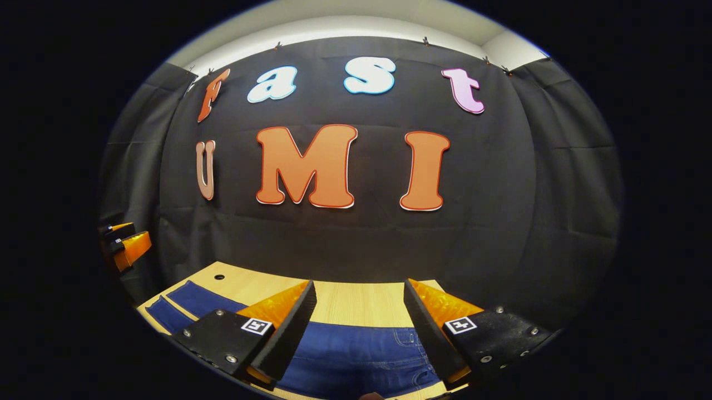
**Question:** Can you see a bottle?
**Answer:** no

**Question:** What is the true 3D distance from the black cloth wall at [501, 222] to the point at [396, 144]? Write 'absent' for anything that's not in the picture.
**Answer:** 58.2cm

**Question:** I want to know how far the point at [320, 191] is from the camera.
**Answer:** It's 56.3cm away.

**Question:** Quick one: depth of the wooden table at [356, 300]? Write 'absent' for anything that's not in the picture.
**Answer:** 57.0cm or so.

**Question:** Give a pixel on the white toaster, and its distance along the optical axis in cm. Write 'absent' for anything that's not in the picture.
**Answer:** absent

**Question:** Give me the direct distance from the point at [228, 204] to the point at [325, 223].
**Answer:** Approximately 42.5cm.

